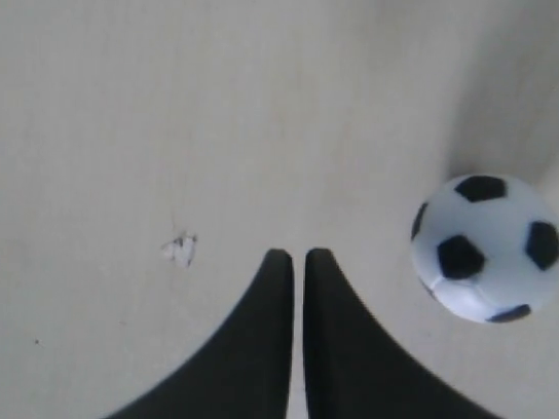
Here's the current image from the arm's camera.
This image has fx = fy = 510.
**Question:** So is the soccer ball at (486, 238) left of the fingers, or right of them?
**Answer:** right

